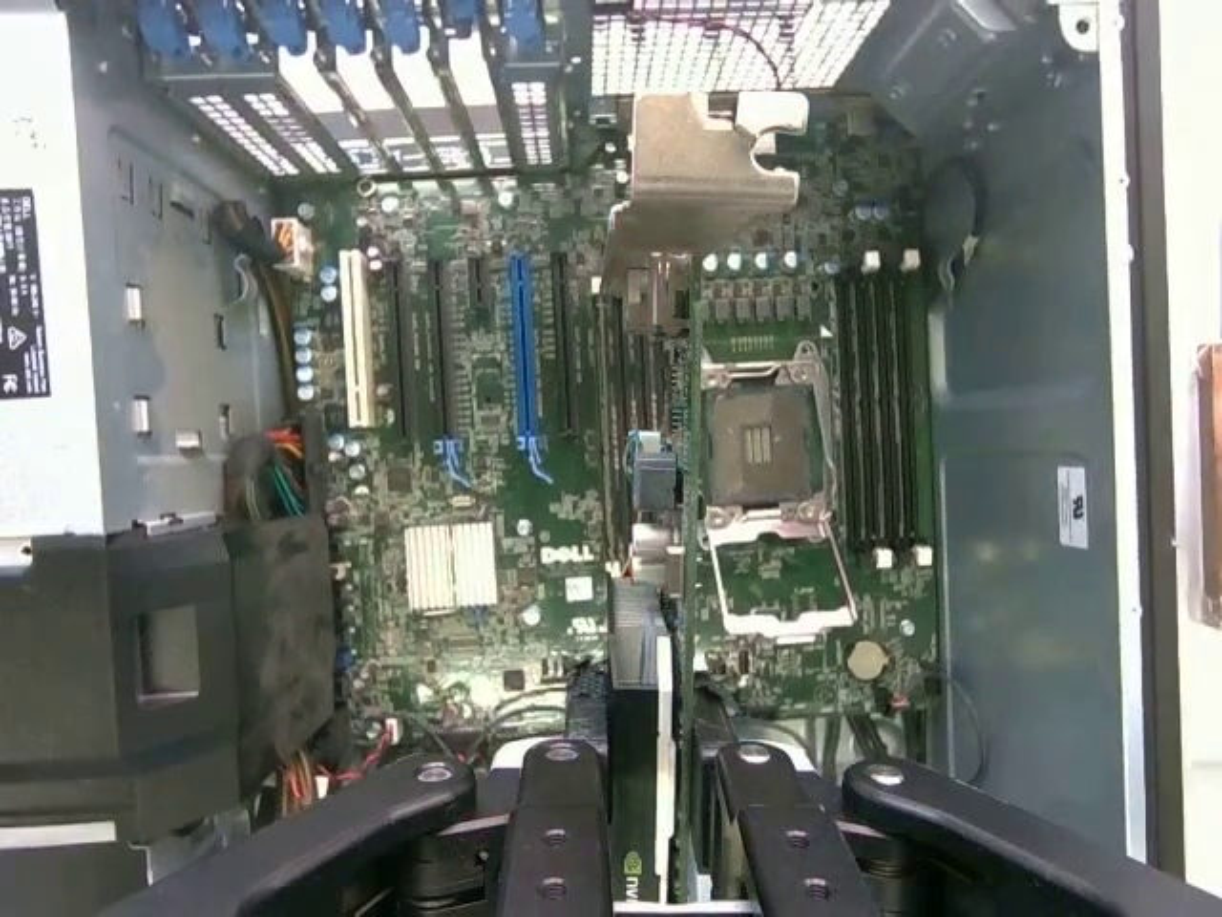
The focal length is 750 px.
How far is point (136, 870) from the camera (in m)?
0.248
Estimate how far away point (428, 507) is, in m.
0.380
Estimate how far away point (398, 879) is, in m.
0.092
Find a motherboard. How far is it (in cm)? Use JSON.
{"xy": [493, 400], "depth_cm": 38.0}
